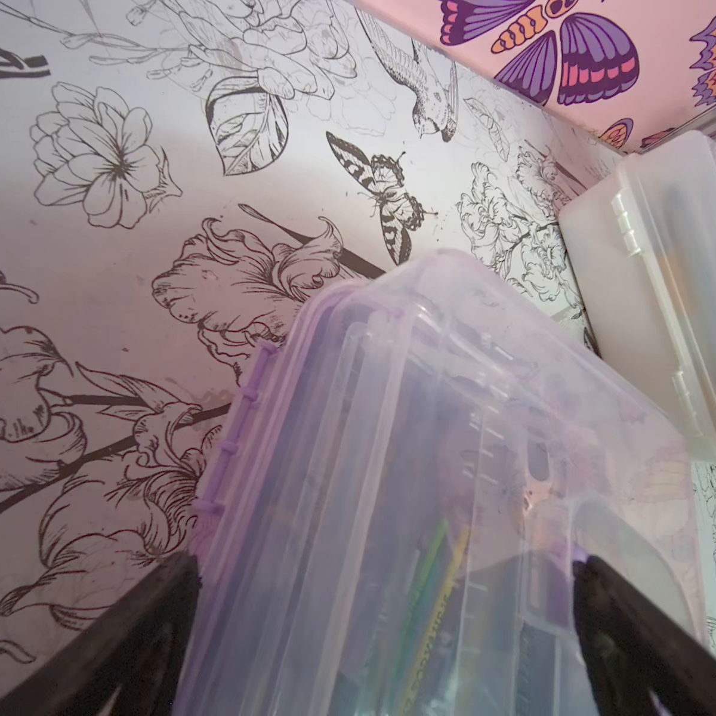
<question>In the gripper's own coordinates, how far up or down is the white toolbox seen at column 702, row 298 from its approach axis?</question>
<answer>Go 1.0 inches down.</answer>
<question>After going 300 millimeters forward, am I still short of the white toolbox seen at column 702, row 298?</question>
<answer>Nope.</answer>
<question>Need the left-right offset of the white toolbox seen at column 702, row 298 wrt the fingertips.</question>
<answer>Estimate: 10.3 inches to the right.</answer>
